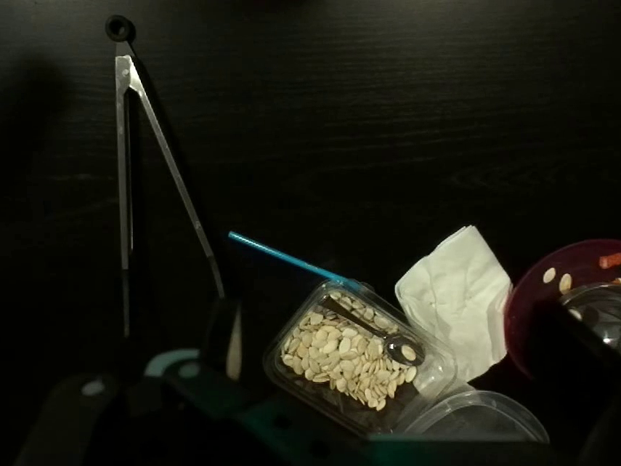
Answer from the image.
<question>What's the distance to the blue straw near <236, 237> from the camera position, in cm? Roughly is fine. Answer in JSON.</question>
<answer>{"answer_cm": 59}</answer>
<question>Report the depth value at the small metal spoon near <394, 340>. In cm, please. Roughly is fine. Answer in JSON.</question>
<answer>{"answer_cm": 60}</answer>
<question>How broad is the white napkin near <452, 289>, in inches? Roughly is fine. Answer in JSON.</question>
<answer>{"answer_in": 4}</answer>
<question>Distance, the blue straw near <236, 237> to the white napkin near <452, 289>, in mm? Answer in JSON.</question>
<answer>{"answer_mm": 249}</answer>
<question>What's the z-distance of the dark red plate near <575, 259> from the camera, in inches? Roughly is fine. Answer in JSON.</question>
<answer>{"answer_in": 23}</answer>
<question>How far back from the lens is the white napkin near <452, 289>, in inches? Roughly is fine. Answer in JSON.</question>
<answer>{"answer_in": 23}</answer>
